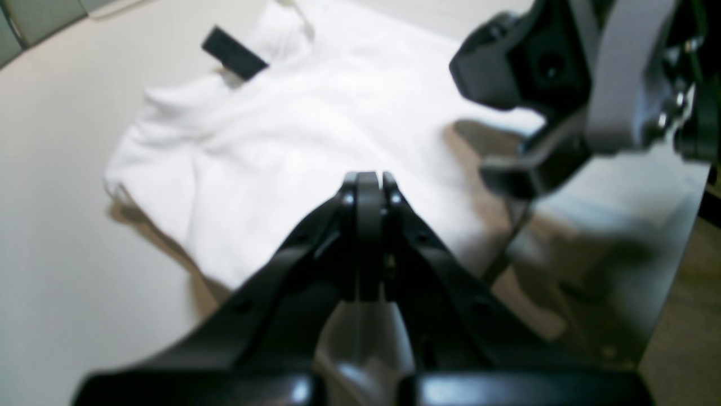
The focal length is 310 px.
which farther the point at (637, 316) vs the point at (168, 232): the point at (168, 232)
farther from viewpoint the point at (205, 145) vs the point at (310, 296): the point at (205, 145)
the point at (134, 307) range from camera: 159 millimetres
the point at (93, 336) depth value: 154 millimetres
depth at the point at (553, 205): 148 millimetres
the point at (553, 205) distance from the point at (310, 296): 127 millimetres
